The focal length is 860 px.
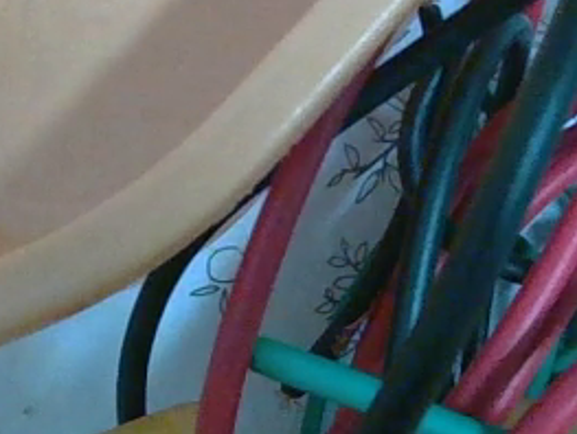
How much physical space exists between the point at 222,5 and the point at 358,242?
4.4 cm

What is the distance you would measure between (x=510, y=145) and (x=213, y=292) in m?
0.081

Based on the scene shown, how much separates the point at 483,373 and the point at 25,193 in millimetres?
84

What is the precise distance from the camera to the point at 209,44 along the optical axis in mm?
134

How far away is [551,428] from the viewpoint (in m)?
0.069

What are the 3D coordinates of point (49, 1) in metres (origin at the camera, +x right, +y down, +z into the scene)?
(-0.039, -0.035, 0.137)

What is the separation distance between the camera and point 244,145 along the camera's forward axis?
6.5 cm

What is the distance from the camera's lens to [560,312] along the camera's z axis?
2.89 inches

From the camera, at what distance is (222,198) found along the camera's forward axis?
0.214ft

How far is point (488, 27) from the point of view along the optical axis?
8.0cm

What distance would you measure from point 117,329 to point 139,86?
0.122 ft

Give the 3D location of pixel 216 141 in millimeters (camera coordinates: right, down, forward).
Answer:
(-5, -6, 65)

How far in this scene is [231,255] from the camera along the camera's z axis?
0.131 m

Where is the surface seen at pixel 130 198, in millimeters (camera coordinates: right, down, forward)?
(-12, -1, 65)

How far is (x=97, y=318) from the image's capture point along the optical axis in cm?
13.0

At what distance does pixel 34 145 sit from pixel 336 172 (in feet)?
0.154

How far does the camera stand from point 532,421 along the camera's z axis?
2.75 inches
